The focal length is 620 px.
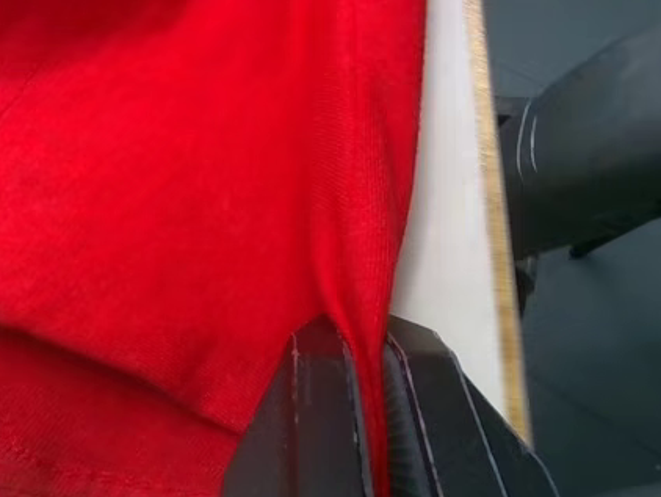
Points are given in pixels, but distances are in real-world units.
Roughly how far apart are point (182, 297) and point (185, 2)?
0.242 feet

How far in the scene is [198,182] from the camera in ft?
0.377

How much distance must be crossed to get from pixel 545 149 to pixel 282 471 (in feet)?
0.986

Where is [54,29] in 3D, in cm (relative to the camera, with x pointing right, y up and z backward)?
(-6.0, 4.7, -13.0)

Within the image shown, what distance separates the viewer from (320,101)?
10.9 centimetres

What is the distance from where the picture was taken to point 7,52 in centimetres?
12.7

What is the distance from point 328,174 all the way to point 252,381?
0.035 m

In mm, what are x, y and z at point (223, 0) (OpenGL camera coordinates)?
(-24, 54, -136)

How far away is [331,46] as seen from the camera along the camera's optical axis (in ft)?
0.371

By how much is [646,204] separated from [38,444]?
309 millimetres

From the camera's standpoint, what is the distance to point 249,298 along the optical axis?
0.100 metres

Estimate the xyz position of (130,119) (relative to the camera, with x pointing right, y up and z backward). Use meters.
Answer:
(-0.041, 0.026, -0.125)

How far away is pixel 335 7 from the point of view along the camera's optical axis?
0.383 feet

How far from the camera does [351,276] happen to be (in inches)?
3.43

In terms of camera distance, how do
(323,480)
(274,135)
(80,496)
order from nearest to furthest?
1. (323,480)
2. (80,496)
3. (274,135)

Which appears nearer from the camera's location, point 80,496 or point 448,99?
point 80,496

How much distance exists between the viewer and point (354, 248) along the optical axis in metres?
0.089

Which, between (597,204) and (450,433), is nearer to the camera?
(450,433)

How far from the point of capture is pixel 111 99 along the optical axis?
0.418 ft

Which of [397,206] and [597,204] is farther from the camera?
[597,204]

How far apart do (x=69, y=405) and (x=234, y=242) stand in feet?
0.124

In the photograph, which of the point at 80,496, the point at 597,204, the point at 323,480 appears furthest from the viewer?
the point at 597,204

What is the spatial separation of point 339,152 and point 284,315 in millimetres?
27
